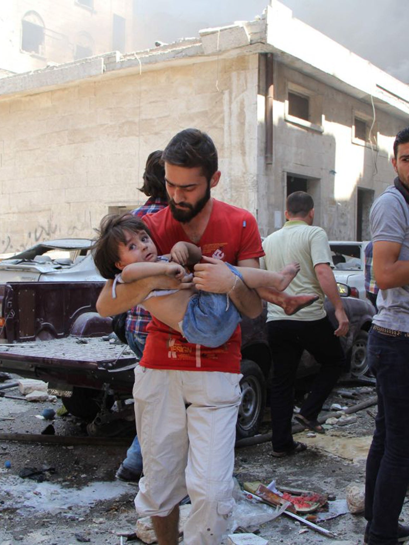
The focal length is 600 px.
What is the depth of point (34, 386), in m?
7.035
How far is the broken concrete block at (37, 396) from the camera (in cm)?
669.5
